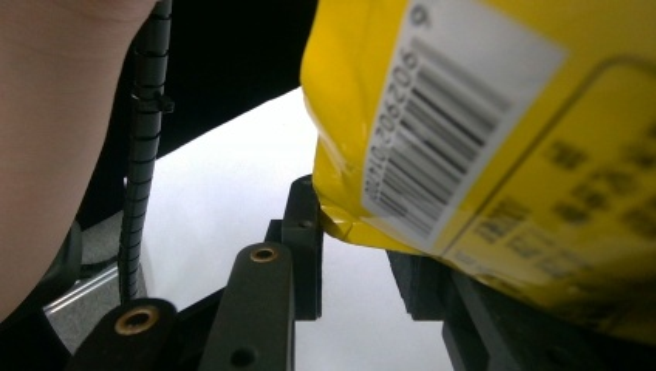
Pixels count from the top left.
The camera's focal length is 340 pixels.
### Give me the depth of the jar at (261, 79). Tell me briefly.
No jar in view, so I can't say.

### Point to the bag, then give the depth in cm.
(478, 116), 5.2 cm

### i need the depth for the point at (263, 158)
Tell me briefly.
Roughly 32.9 cm.

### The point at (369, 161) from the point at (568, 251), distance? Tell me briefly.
approx 4.0 cm

